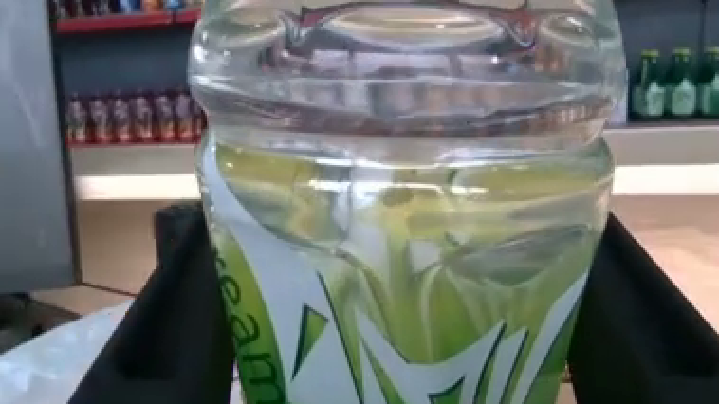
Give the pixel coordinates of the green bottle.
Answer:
[401, 312]

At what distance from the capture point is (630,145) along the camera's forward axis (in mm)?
411

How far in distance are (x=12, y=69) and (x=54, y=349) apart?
0.867ft

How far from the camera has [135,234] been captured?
1.826 ft

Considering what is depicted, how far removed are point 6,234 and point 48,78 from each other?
0.114 m

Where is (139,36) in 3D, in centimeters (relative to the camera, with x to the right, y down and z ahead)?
(-62.2, -46.7, 175.4)

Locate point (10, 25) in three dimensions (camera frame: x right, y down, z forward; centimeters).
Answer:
(-24.2, -12.2, 42.7)

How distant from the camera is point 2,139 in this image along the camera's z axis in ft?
1.409

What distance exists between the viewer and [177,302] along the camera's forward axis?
0.293 feet

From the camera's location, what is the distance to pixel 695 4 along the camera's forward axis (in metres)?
1.582

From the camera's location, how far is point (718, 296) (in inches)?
18.44

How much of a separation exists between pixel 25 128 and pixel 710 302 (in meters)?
0.518

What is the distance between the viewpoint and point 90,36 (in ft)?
5.764

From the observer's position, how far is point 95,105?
1.595 metres

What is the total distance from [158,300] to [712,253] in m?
0.471
